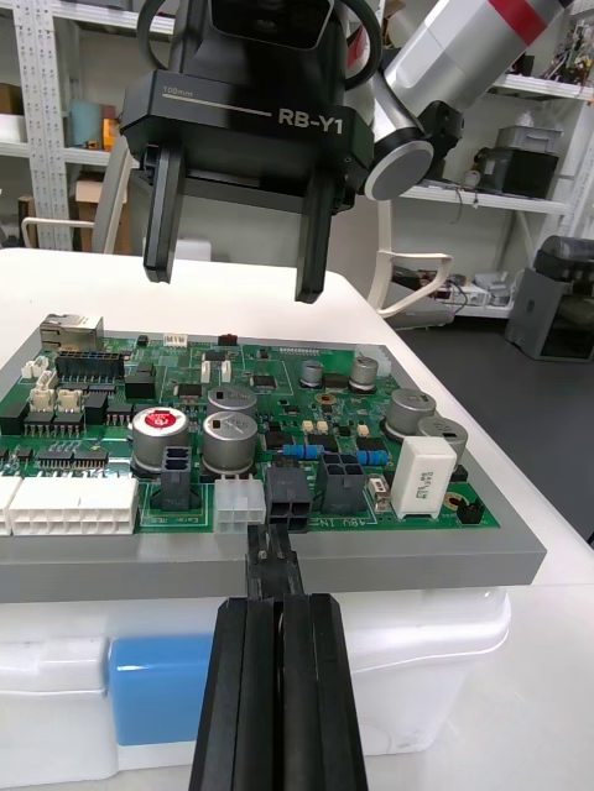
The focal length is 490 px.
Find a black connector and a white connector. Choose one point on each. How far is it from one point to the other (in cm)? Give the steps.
Black connector: at (288, 493), depth ≈ 13.9 cm
White connector: at (241, 504), depth ≈ 13.7 cm
Difference across the image ≈ 1.4 cm
Depth difference = 13.9 - 13.7 = 0.2 cm
Total distance = √(difference across the image² + depth difference²) = √(1.4² + 0.2²) = 1.4 cm
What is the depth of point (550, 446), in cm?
223.4
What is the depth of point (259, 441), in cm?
18.3
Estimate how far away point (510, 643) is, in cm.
30.1
